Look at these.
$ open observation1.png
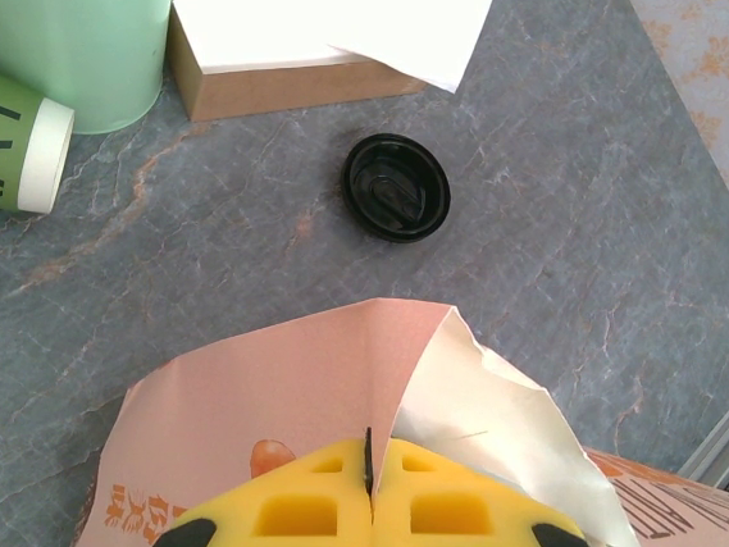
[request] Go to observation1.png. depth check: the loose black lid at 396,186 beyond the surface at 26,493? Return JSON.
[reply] {"result": true}
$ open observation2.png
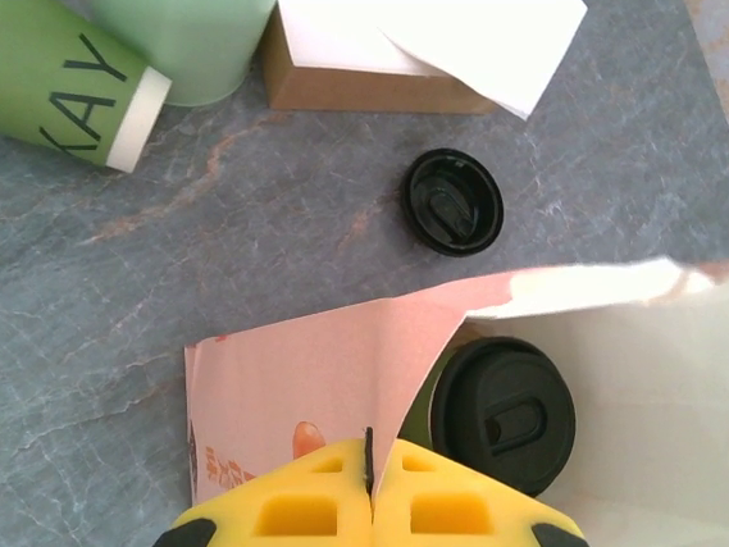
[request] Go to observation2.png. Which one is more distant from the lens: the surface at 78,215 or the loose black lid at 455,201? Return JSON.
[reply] {"result": "loose black lid at 455,201"}
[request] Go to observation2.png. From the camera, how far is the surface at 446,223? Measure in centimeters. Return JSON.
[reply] {"result_cm": 41.1}
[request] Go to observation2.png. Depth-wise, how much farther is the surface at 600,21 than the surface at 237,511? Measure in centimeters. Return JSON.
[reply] {"result_cm": 50.0}
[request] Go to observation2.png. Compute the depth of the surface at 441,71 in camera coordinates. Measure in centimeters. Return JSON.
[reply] {"result_cm": 38.1}
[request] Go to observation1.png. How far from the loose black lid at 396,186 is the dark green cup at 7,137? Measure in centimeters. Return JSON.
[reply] {"result_cm": 26.0}
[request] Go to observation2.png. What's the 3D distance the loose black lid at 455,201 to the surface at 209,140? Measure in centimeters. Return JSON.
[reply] {"result_cm": 20.1}
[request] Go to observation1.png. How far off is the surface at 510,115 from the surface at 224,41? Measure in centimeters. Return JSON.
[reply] {"result_cm": 28.9}
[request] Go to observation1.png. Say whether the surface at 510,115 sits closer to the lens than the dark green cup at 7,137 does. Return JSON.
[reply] {"result": false}
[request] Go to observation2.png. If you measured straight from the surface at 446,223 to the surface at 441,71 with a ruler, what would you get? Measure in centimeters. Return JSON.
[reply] {"result_cm": 11.6}
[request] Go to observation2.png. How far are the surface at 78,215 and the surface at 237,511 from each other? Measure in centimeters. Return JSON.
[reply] {"result_cm": 29.1}
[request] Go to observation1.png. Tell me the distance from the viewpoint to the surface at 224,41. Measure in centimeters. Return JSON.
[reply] {"result_cm": 33.1}
